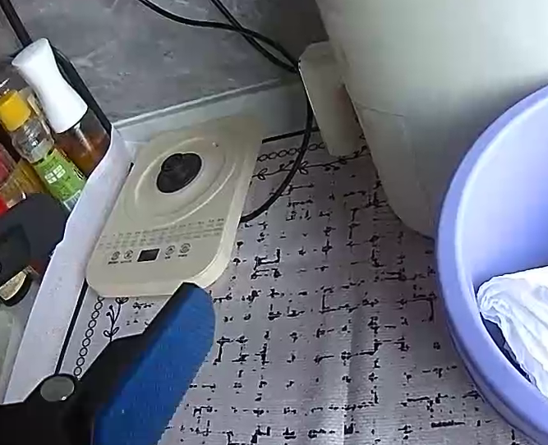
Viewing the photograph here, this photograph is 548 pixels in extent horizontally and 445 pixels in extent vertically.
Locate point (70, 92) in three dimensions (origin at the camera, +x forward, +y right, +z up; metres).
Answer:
(0.554, -0.249, 0.140)

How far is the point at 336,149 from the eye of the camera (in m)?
0.45

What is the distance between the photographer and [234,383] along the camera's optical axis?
38.0 centimetres

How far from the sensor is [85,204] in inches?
22.70

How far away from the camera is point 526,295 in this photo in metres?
0.17

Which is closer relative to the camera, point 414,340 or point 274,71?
point 414,340

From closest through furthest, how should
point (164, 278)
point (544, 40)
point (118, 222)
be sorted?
point (544, 40)
point (164, 278)
point (118, 222)

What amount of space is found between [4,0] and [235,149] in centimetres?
34.0

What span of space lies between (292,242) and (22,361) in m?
0.30

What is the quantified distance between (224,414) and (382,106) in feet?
0.82

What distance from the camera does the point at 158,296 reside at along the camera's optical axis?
475 millimetres

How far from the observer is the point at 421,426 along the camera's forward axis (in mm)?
296

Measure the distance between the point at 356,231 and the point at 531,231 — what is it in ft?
0.64

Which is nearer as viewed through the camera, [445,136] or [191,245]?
[445,136]

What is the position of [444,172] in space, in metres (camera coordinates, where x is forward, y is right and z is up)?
(0.301, 0.106, 0.030)

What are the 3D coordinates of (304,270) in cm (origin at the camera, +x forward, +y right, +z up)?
(42.3, 2.5, -4.0)

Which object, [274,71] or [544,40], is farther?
[274,71]

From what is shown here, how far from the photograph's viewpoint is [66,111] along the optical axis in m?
0.55

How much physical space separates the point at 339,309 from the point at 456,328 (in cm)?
22.7

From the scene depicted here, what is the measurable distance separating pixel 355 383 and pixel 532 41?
0.25 meters

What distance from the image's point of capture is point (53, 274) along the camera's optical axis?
0.52m

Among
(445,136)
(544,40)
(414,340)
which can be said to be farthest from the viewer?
(414,340)

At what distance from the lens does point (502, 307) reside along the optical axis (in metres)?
0.17
